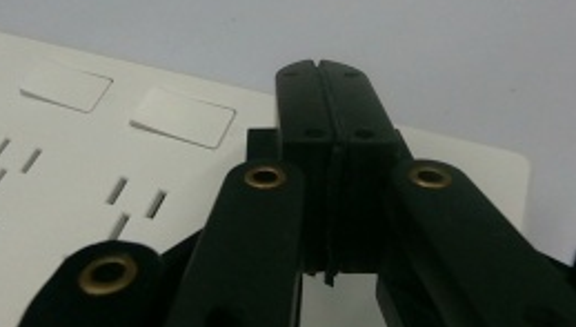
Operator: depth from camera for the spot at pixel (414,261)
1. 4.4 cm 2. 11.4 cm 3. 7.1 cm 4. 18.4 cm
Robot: 3
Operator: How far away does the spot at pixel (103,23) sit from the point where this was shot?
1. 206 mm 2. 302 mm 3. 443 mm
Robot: 1
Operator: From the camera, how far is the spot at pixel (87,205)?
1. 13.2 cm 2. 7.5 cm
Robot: 1
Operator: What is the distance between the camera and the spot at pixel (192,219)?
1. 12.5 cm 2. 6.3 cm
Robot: 1
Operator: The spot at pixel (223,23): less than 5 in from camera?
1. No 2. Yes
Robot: 1
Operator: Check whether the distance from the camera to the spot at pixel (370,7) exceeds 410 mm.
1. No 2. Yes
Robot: 1
